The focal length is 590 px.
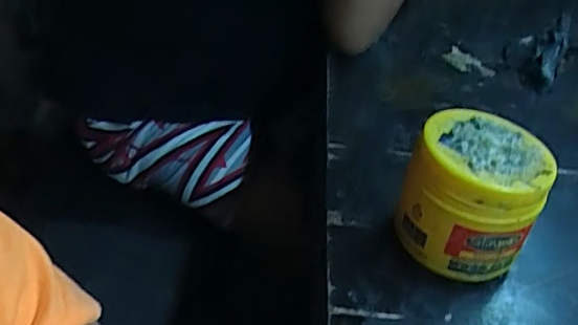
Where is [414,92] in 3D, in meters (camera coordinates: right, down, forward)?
(0.125, -0.069, 0.590)

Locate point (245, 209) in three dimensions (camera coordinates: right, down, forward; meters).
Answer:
(-0.049, 0.053, 0.674)

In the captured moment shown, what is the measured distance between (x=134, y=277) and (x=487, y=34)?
0.525 m

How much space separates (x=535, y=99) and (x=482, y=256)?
26.8 centimetres

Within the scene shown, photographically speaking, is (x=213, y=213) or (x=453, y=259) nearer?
(x=453, y=259)

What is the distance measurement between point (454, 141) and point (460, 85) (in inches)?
9.11

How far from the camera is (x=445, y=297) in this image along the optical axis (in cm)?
41.5

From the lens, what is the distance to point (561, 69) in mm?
638

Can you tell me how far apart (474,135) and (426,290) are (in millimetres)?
114

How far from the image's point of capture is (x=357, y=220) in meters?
0.468

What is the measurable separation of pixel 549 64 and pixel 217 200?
390 millimetres

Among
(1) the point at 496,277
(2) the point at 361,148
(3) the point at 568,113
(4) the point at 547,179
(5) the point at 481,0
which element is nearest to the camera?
(4) the point at 547,179

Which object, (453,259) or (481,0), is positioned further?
(481,0)

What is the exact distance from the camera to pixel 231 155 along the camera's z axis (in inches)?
26.83

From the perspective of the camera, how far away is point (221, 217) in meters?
0.703

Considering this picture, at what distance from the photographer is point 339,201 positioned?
48.0 centimetres

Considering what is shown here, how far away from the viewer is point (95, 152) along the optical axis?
766 mm

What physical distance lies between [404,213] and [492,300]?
0.087m

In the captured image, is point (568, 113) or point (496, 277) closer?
point (496, 277)

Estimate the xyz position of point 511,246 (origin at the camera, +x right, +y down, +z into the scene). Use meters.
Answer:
(0.150, 0.057, 0.400)

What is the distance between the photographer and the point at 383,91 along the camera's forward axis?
598mm

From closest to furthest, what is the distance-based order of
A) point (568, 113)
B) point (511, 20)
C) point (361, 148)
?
point (361, 148) < point (568, 113) < point (511, 20)

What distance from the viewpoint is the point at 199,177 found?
696 mm
